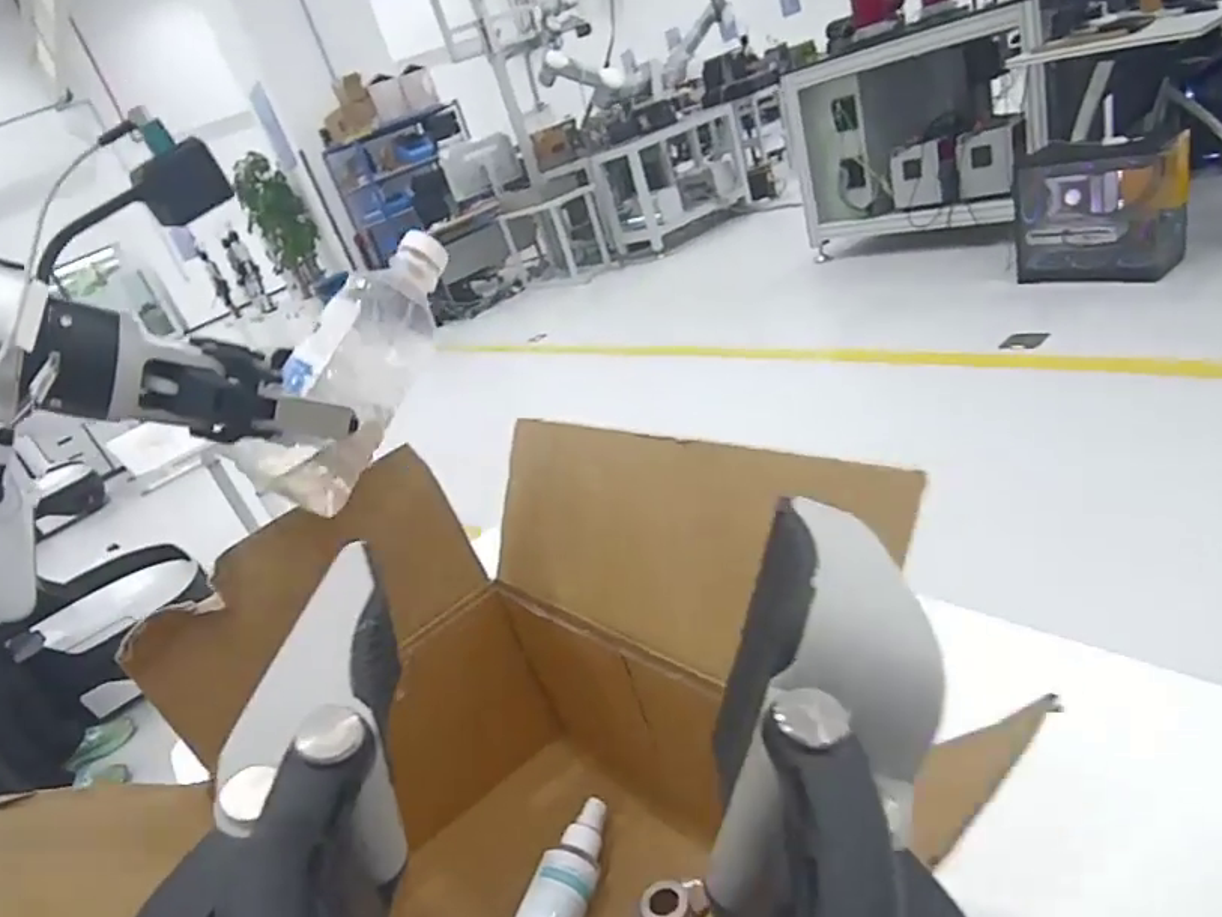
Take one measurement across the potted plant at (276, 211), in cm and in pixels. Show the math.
True span ~ 134.8 cm
Endpoints: (246, 155), (313, 282)
Span in the image = sqrt((313 - 246)**2 + (282 - 155)**2) = 144 px
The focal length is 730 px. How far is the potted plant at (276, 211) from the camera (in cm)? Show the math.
Distance = focal length * true span / span in the image = 730 * 134.8 / 144 = 683.4 cm
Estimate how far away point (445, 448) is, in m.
3.232
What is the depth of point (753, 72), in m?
5.200
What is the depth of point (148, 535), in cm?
346.8
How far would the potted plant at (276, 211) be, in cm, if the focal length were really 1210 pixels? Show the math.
Distance = focal length * true span / span in the image = 1210 * 134.8 / 144 = 1132.7 cm
